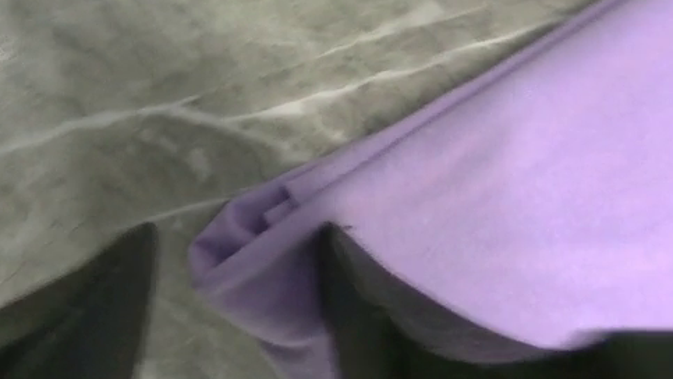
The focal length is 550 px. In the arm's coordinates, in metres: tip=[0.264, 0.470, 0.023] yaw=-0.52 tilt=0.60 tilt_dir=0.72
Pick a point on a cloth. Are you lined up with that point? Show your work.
Cloth: at (525, 199)
Spot straight below the gripper: (236, 235)
Offset right in the image: about 0.093 m
Offset up in the image: about 0.000 m
Image right, in the arm's axes = (cos(yaw), sin(yaw)) = (cos(-0.52), sin(-0.52)) = (0.868, -0.497)
Image up, in the arm's axes = (-sin(yaw), cos(yaw)) = (0.497, 0.868)
Move = offset right * image right + offset up * image up = 0.093 * (0.868, -0.497) + 0.000 * (0.497, 0.868) = (0.081, -0.046) m
Goal = tip + move = (0.264, 0.470) + (0.081, -0.046) = (0.345, 0.424) m
Distance to move = sqrt(0.081^2 + (-0.046)^2) = 0.093 m
Lined up (within 0.02 m)? 0.093 >= 0.02, so no
